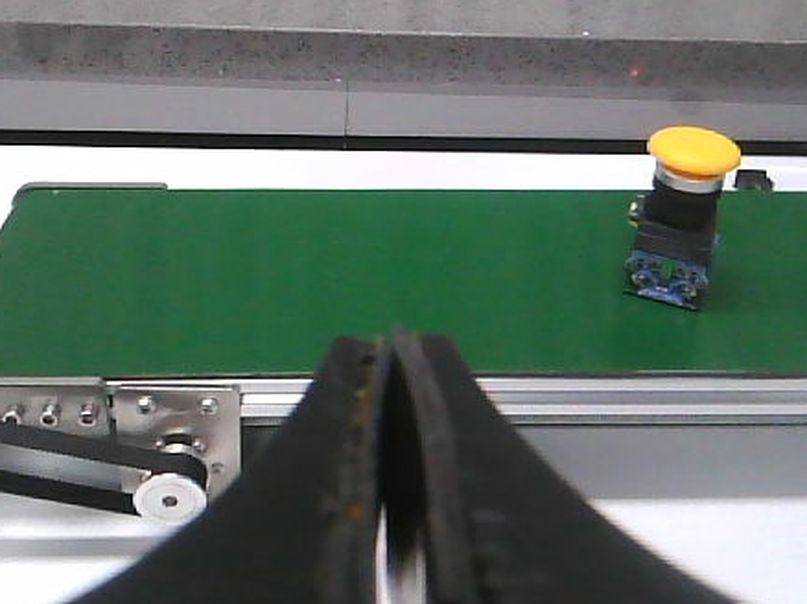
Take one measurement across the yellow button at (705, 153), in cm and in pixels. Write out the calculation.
True span ≈ 3.8 cm
Endpoints: (650, 146), (739, 158)
Span in the image = √((739 - 650)² + (158 - 146)²) = 90 px
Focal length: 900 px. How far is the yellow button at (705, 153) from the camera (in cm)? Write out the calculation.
Depth = focal length · true span / span in the image = 900 · 3.8 / 90 = 38.0 cm
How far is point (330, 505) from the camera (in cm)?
7.6
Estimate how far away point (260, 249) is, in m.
0.438
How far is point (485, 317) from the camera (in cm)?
39.8
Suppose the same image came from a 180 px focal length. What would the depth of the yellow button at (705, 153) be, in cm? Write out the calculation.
Depth = focal length · true span / span in the image = 180 · 3.8 / 90 = 7.6 cm
